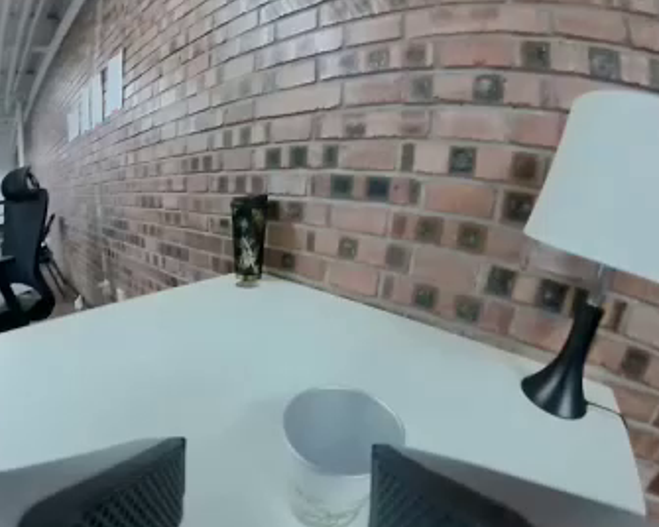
Operator: what's the gap in depth from the spot at <339, 295> to the spot at <73, 89>
(in cm)
Robot: 81.0
Operator: Find the real distance, not the image one, between the spot at <498, 240> and the spot at <73, 89>. (in cm)
Robot: 248.3
Operator: Which is nearest the camera out of the spot at <95, 148> and the spot at <280, 378>?
Robot: spot at <280, 378>
Operator: How far is the spot at <498, 240> from me, looking through this camera in cm?
Robot: 46.2
Operator: Guess how far the spot at <357, 52> is from the lens. (in cm)
Robot: 52.8
Operator: What's the range from the camera to the spot at <439, 386> in cm?
Robot: 35.9
Operator: Estimate how far the spot at <357, 52> lies from the spot at <339, 295> in the physical scene. (in cm)
Robot: 49.2
